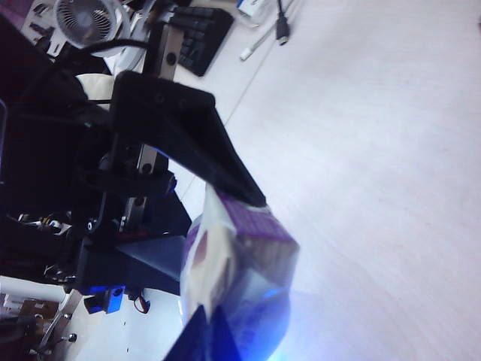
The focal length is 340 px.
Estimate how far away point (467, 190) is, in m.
0.24
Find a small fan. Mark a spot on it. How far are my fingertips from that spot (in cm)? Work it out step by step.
Where the fingertips would meet: at (212, 312), depth ≈ 9.6 cm
Small fan: at (87, 22), depth ≈ 120.5 cm
Ahead = object depth - fingertip depth = 120.5 - 9.6 = 110.9 cm
Right of the fingertips ≈ -54.3 cm
Down from the fingertips ≈ -58.6 cm
Straight-line distance = √(ahead² + right² + down²) = √(110.9² + (-54.3)² + (-58.6)²) = 136.7 cm
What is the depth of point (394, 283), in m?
0.25
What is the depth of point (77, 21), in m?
1.18
